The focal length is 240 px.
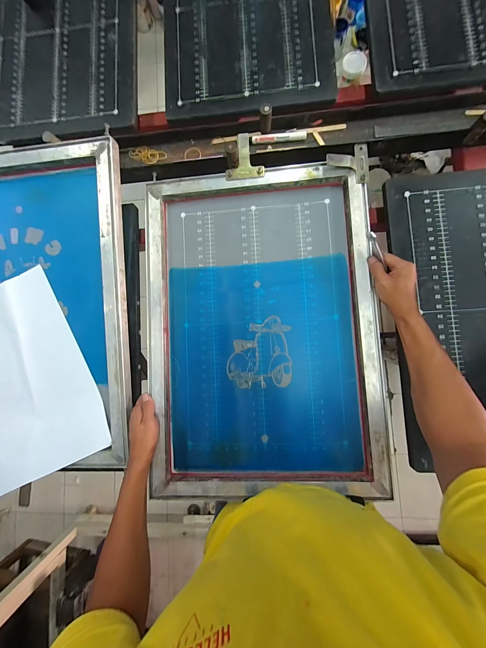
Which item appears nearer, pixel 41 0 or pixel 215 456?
pixel 215 456

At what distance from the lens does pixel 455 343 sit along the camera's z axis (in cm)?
48.2

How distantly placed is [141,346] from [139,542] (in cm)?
34.9

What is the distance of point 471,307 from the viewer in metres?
0.492

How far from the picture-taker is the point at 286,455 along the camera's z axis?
0.493m

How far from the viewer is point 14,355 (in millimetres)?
539

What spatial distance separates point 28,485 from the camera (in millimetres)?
523

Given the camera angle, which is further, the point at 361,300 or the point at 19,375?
the point at 19,375

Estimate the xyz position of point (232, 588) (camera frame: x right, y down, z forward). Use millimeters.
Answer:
(-10, 254, 237)

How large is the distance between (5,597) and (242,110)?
1875 mm

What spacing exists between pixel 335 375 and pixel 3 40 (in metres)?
1.199

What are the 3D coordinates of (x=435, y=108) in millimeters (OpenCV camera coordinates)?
(422, -474, 523)

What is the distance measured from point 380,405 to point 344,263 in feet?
0.959

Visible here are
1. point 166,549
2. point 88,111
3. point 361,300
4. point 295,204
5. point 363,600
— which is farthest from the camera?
point 166,549

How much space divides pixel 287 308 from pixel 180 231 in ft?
0.983

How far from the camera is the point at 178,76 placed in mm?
573

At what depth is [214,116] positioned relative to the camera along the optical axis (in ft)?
1.868

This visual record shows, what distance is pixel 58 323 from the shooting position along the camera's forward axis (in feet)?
1.703

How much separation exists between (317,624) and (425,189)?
685mm

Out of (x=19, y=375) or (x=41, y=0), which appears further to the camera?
(x=41, y=0)

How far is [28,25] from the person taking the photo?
624 millimetres

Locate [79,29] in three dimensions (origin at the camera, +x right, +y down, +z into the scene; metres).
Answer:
(-0.431, -0.776, 0.616)

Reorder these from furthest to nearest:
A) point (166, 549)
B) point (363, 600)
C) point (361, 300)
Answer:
point (166, 549) → point (361, 300) → point (363, 600)
